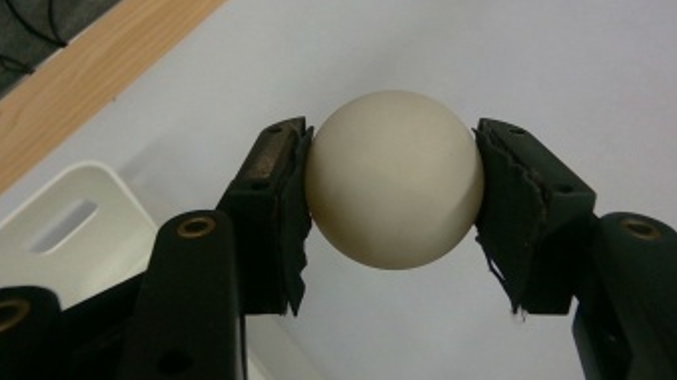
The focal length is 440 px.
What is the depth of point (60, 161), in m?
0.330
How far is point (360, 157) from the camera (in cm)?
8.8
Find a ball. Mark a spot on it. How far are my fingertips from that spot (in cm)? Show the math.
Where the fingertips would meet: at (388, 169), depth: about 11.4 cm
Ball: at (394, 171), depth: about 8.6 cm
Forward = object depth - fingertip depth = 8.6 - 11.4 = -2.8 cm
Right of the fingertips: about -0.1 cm
Down from the fingertips: about -0.1 cm
Straight-line distance = sqrt(forward^2 + right^2 + down^2) = sqrt((-2.8)^2 + (-0.1)^2 + (-0.1)^2) = 2.8 cm
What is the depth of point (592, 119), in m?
0.303
